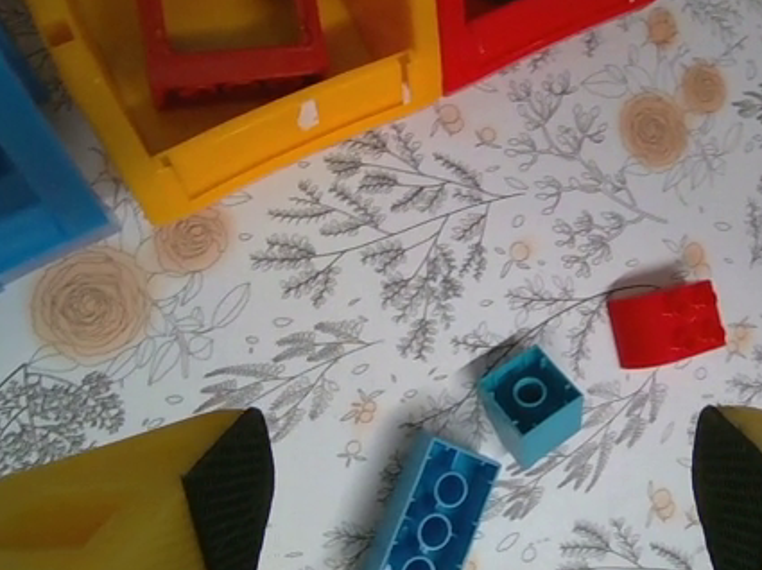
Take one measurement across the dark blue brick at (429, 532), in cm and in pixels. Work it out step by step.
Physical span ≈ 3.6 cm
Edges: (381, 514), (469, 547)
Span in the image = √((469 - 381)² + (547 - 514)²) = 94 px
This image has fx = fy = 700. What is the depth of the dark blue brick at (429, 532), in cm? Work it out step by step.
Depth = focal length · physical span / span in the image = 700 · 3.6 / 94 = 26.8 cm
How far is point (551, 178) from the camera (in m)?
0.33
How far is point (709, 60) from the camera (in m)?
0.37
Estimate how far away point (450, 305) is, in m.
0.30
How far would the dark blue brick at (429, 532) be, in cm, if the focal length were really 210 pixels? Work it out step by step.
Depth = focal length · physical span / span in the image = 210 · 3.6 / 94 = 8.0 cm
